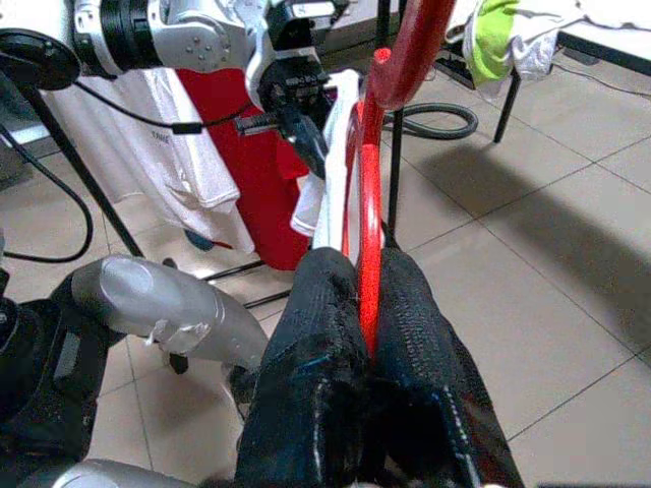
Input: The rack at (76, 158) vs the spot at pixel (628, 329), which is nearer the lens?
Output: rack at (76, 158)
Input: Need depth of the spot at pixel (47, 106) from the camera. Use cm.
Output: 74
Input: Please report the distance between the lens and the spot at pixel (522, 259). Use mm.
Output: 1170
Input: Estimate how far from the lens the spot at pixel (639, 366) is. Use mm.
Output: 954
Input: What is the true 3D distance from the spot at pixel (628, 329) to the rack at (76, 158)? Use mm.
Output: 1308
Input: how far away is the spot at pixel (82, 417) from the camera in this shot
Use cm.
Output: 39
